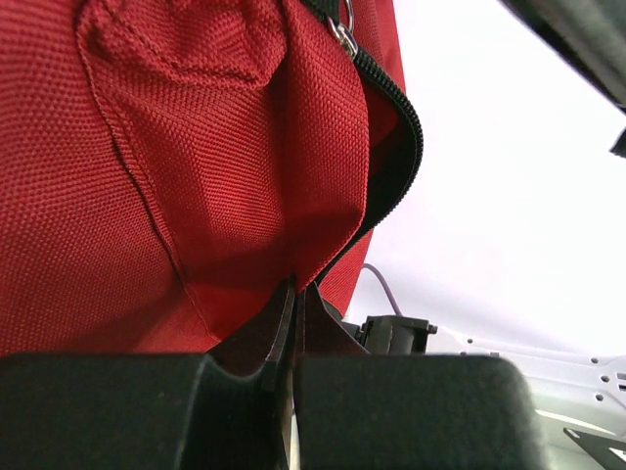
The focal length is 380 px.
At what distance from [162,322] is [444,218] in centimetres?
60.2

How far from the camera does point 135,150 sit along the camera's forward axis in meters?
0.084

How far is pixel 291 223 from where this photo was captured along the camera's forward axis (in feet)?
0.408

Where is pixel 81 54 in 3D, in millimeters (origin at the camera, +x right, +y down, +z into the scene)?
(-40, -32, 65)

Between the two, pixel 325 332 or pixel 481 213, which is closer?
pixel 325 332

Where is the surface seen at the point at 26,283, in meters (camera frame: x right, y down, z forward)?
(-0.058, 0.009, 0.076)

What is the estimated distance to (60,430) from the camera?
0.030m

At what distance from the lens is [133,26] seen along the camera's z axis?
65 mm

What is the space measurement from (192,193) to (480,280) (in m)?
0.702

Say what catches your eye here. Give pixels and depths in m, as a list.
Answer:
- red fabric (196, 175): 0.093 m

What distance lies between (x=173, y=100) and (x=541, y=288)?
75.2 centimetres

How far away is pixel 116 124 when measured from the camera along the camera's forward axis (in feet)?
0.252

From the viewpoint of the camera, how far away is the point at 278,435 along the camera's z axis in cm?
6.8

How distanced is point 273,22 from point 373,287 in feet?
2.375

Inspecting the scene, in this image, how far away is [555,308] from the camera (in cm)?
69.3

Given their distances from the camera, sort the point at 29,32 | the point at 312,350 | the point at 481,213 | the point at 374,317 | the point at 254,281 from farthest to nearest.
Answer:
the point at 481,213 > the point at 374,317 > the point at 254,281 > the point at 312,350 > the point at 29,32

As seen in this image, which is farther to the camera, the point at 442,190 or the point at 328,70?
the point at 442,190

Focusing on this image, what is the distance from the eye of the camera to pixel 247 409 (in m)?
0.049
